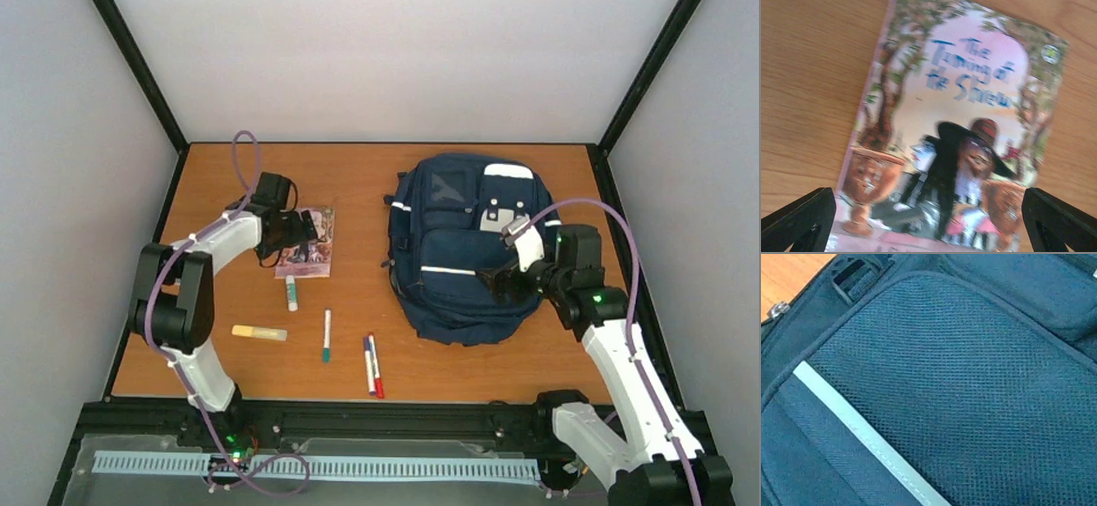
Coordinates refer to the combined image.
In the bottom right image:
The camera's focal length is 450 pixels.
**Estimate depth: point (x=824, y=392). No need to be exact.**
24 centimetres

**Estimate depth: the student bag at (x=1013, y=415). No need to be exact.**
22 centimetres

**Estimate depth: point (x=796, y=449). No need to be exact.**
23 centimetres

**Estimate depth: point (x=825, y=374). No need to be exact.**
24 centimetres

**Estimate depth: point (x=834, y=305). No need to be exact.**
31 centimetres

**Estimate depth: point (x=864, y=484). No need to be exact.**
21 centimetres

